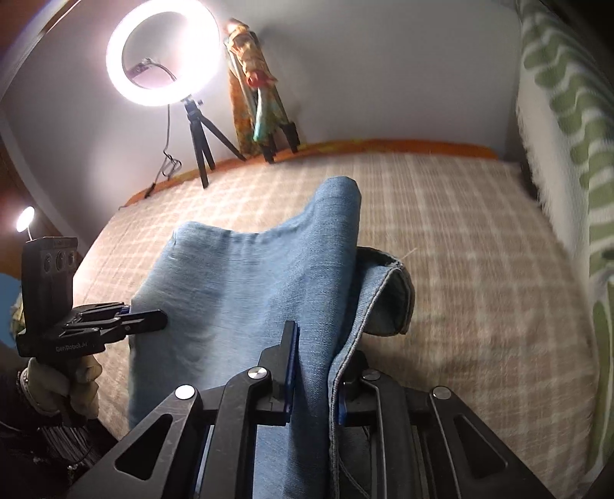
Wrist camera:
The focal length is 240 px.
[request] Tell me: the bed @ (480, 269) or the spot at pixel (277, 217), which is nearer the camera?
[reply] the bed @ (480, 269)
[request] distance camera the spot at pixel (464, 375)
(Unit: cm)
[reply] 15.4 cm
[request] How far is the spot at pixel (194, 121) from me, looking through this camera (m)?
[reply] 0.391 m
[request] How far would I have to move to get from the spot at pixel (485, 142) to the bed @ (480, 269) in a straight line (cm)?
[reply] 37.3 cm
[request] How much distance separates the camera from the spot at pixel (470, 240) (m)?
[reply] 0.236 m
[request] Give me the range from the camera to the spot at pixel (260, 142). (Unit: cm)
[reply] 41.0 cm
